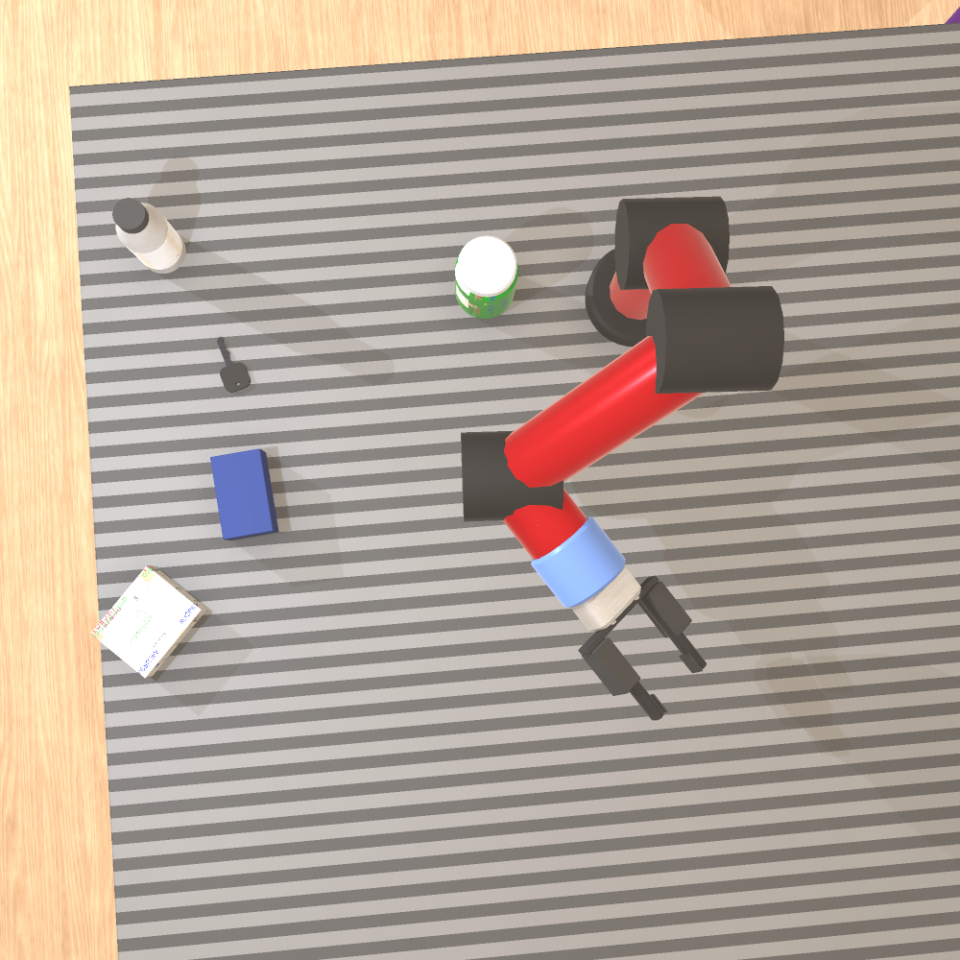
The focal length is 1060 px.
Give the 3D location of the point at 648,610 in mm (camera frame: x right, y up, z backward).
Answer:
(150, -116, -948)

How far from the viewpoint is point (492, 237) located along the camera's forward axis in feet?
3.319

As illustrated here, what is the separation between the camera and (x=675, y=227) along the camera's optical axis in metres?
0.876

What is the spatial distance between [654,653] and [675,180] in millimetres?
495

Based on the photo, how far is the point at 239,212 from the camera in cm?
110.6

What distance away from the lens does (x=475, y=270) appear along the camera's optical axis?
1.008 metres

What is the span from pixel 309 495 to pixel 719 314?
0.497 meters

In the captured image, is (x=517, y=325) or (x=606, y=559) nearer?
(x=606, y=559)

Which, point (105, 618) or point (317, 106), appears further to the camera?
point (317, 106)

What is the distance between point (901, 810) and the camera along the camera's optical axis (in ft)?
3.512

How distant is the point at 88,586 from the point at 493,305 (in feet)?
3.328

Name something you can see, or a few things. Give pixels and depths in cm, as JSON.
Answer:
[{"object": "box", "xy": [149, 621], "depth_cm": 104.1}, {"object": "bottle", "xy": [149, 235], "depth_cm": 100.7}]

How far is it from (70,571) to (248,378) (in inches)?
32.47

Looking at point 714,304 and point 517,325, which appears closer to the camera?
point 714,304

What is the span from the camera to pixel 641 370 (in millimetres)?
791

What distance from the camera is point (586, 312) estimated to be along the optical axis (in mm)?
1106

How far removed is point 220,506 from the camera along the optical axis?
3.424 feet

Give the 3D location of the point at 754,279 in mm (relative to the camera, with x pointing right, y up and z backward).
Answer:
(287, 210, -1114)
